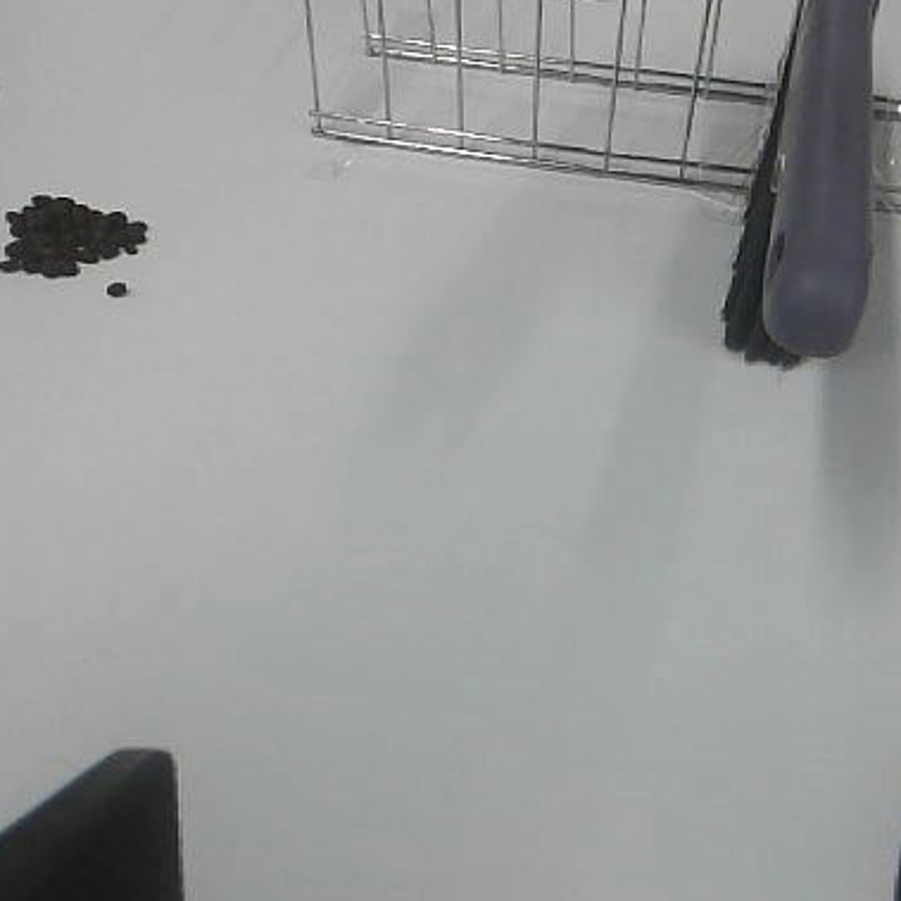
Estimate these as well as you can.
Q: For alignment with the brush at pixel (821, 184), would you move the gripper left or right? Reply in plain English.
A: Relative to the end effector, the brush at pixel (821, 184) falls on the right.
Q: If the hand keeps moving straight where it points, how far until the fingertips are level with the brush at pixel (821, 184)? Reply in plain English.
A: The axial distance from the jaws to the brush at pixel (821, 184) is 25.0 centimetres.
